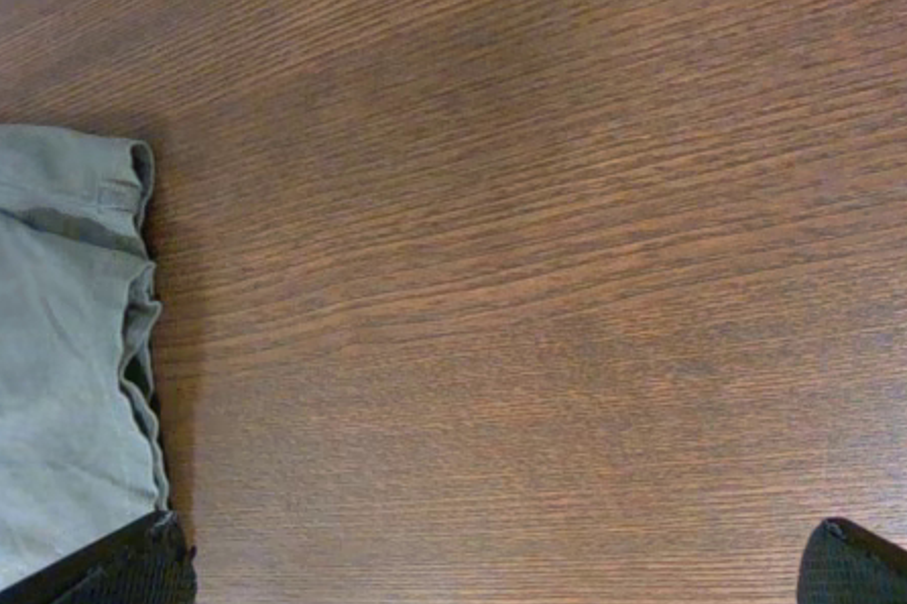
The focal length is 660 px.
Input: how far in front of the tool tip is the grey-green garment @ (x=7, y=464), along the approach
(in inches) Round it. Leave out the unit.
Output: 7
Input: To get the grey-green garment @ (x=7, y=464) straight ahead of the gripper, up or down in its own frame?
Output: down
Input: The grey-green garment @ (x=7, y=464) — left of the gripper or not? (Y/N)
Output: Y.
